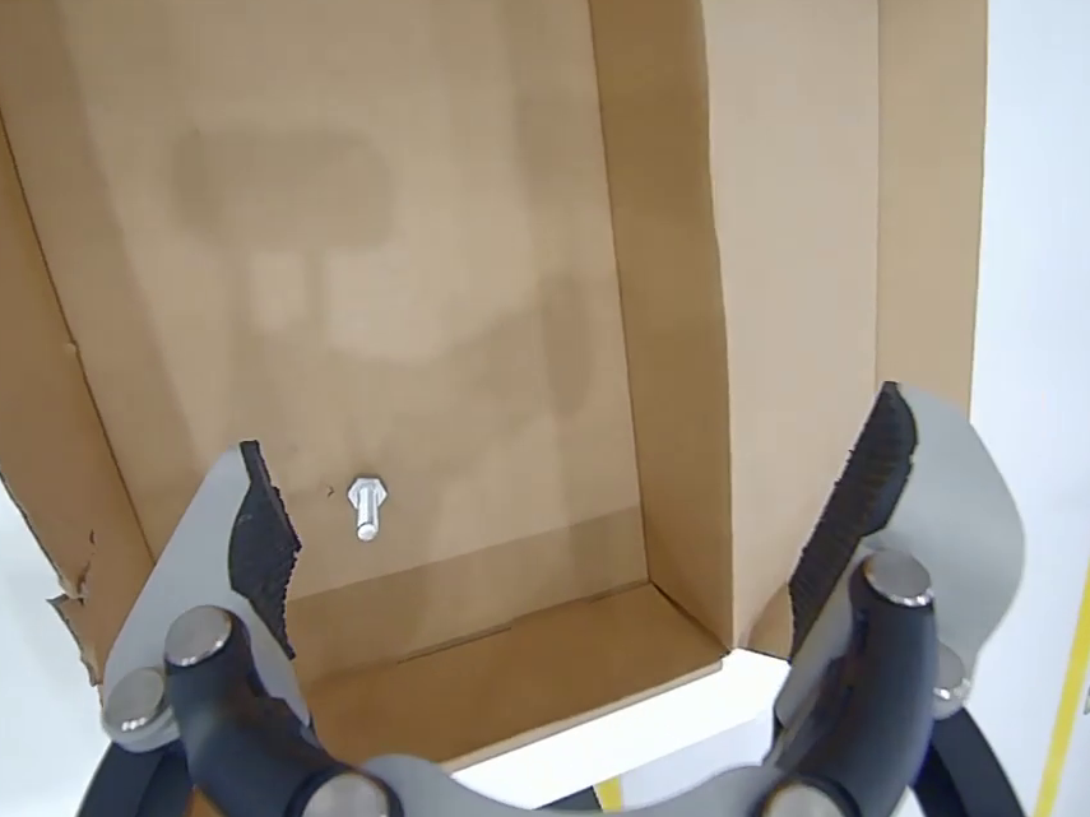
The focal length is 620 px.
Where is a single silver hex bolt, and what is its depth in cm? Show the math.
Position in the image: (363, 506)
Endpoints: (367, 477), (367, 541)
Size in pixels = 541 - 477 = 64 px
Actual size: about 2.7 cm
Depth = focal length * actual size / size in pixels = 620 * 2.7 / 64 = 26.2 cm
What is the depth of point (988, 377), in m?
1.308
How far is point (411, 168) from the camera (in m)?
0.228
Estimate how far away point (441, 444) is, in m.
0.257
